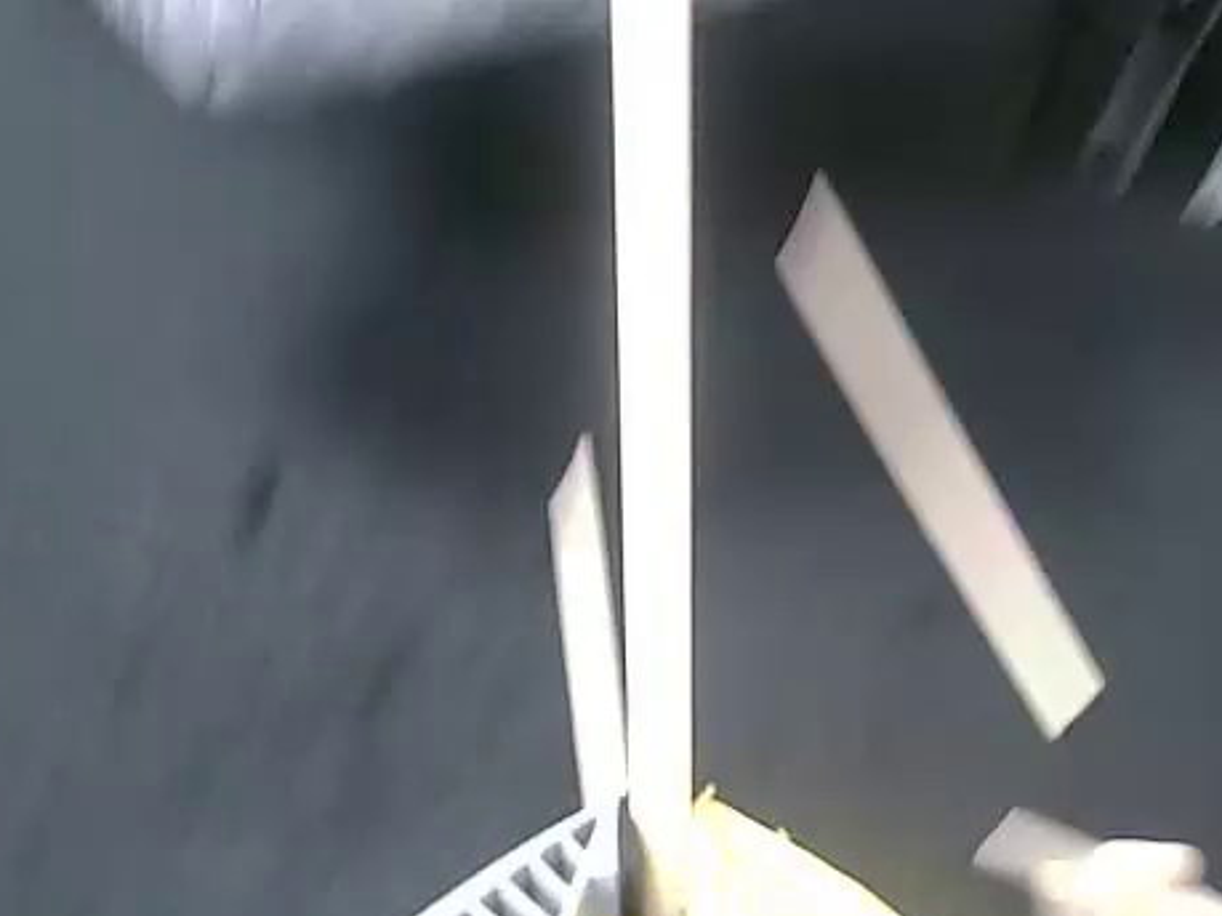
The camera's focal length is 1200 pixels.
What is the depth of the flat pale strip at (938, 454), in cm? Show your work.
Actual span ≈ 3.2 cm
Endpoints: (893, 480), (968, 439)
Span in pixels = √((968 - 893)² + (480 - 439)²) = 85 px
Depth = focal length × actual span / span in pixels = 1200 × 3.2 / 85 = 45.2 cm
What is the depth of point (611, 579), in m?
0.404
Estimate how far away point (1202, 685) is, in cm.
39.2
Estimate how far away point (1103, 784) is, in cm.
37.7
